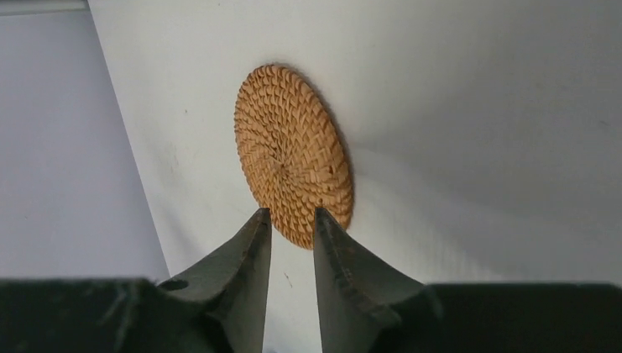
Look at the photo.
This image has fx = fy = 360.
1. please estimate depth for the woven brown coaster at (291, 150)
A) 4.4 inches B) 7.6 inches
B
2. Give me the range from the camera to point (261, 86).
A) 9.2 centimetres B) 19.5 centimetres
B
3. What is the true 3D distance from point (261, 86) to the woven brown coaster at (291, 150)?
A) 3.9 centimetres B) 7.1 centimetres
A
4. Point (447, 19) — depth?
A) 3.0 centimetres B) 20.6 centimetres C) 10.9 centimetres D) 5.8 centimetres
C
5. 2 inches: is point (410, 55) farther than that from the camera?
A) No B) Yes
B
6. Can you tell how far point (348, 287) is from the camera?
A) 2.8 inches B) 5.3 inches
A
